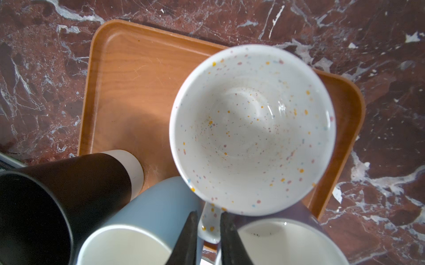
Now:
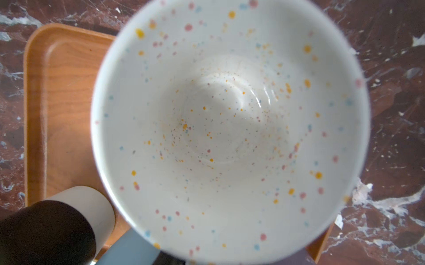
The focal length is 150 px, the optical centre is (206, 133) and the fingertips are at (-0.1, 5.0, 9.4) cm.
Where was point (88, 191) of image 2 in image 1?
[126, 153]
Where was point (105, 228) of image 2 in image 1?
[137, 182]
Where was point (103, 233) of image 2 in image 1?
[136, 185]
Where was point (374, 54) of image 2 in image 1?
[371, 48]
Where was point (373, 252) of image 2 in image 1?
[370, 227]
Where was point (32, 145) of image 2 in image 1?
[87, 113]
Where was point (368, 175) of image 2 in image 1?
[366, 154]
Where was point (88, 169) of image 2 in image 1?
[127, 136]
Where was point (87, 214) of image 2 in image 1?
[127, 169]
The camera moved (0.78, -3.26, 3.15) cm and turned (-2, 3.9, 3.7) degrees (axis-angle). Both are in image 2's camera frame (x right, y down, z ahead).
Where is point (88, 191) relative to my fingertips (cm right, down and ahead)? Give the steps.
Match in image 1: (126, 153)
Lens distortion: small
Without the rotation = (126, 153) rotated by (2, -3.9, -3.7) degrees = (114, 154)
Disparity in y = 154 - 191 = -37 px
Pixels from centre = 154 - 133 = 21 px
Depth = (focal length * move down - pixels from centre * move ahead) / disparity = (150 * (-3.26) - 21 * 3.15) / (-37) = (-489 - 66.15) / (-37) = -555.15 / (-37) = 15.0 cm
Right of the camera: about -11.8 cm
Down from the camera: about 5.5 cm
Offset = (right, down, depth) - fingertips = (-11.8, 5.5, 15.0) - (-0.1, 5.0, 9.4) = (-11.7, 0.5, 5.6) cm
Between the fingers? no
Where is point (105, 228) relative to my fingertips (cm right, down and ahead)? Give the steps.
Match in image 1: (137, 182)
Lens distortion: small
Without the rotation = (137, 182) rotated by (2, -3.9, -3.7) degrees = (128, 183)
Disparity in y = 183 - 228 = -45 px
Pixels from centre = 183 - 133 = 50 px
Depth = (focal length * move down - pixels from centre * move ahead) / disparity = (150 * (-3.26) - 50 * 3.15) / (-45) = (-489 - 157.5) / (-45) = -646.5 / (-45) = 14.4 cm
Right of the camera: about -9.7 cm
Down from the camera: about 8.6 cm
Offset = (right, down, depth) - fingertips = (-9.7, 8.6, 14.4) - (-0.1, 5.0, 9.4) = (-9.6, 3.6, 5.0) cm
Between the fingers? no
